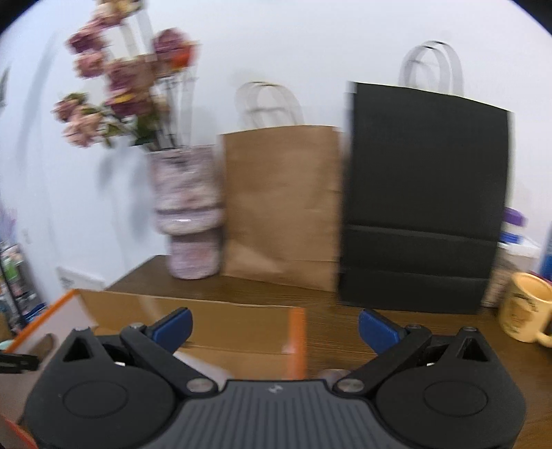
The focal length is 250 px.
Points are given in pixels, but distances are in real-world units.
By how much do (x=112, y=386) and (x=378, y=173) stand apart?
0.346 metres

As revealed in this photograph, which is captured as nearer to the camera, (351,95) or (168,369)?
(168,369)

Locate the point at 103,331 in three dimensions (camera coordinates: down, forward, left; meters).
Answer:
(0.124, 0.312, 0.262)

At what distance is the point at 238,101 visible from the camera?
0.425 metres

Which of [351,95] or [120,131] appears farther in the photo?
[120,131]

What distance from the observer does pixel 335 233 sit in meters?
0.400

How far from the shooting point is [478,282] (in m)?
0.311

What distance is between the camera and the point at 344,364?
276 mm

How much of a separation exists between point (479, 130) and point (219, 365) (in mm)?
461

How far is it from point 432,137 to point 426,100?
0.054 metres

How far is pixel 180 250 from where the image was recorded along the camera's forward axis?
17.71 inches

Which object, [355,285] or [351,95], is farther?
[355,285]

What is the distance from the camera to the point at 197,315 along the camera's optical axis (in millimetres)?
286

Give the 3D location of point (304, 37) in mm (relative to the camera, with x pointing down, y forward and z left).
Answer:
(-384, 345, -51)

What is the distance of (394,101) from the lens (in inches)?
10.73

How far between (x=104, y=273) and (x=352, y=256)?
80.2cm

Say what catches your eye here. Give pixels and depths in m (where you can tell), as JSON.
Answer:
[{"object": "brown paper bag", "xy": [283, 203], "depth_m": 0.409}, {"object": "black paper bag", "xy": [424, 197], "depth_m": 0.303}, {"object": "yellow mug", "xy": [524, 311]}]

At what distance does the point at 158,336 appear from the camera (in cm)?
9.1
